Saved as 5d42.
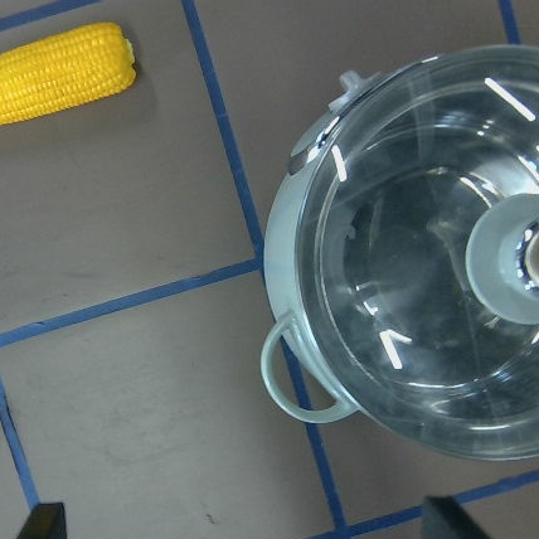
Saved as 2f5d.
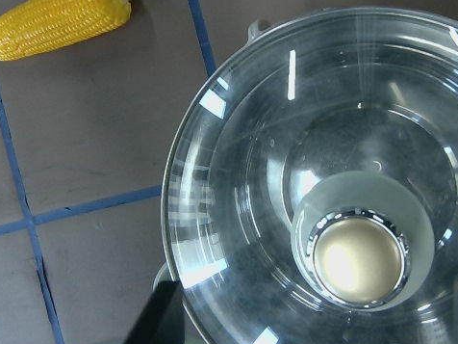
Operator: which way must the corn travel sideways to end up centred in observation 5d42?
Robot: Right.
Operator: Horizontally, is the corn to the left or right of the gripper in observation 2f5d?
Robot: Left.
